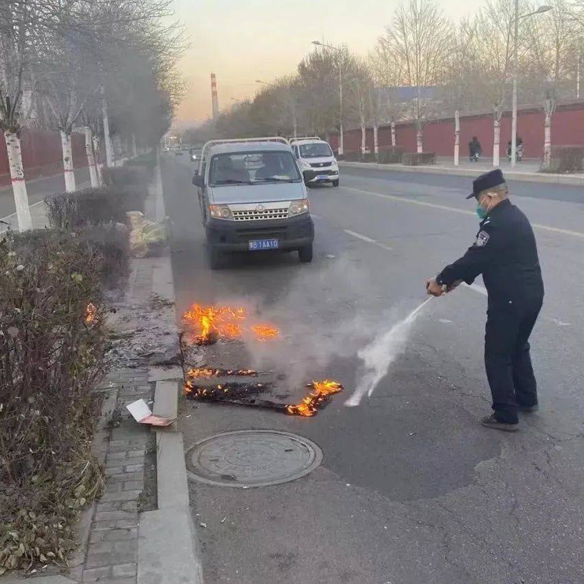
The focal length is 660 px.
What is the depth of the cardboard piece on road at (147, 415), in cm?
447.7
